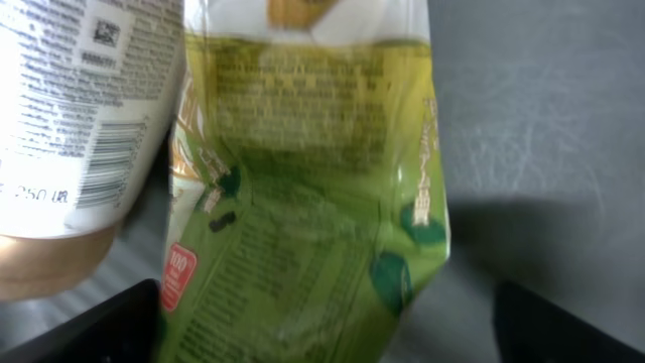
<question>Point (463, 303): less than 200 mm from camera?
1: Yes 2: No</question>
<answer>1</answer>
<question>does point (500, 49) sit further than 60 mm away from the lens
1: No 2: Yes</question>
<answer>2</answer>
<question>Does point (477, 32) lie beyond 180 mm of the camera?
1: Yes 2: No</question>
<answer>2</answer>
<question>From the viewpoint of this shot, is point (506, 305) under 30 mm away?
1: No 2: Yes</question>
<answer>1</answer>
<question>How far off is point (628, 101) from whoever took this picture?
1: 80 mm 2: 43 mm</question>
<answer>1</answer>
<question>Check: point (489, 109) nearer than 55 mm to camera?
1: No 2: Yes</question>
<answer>1</answer>
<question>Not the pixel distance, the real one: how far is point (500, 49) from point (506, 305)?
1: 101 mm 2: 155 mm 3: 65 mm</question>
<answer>3</answer>
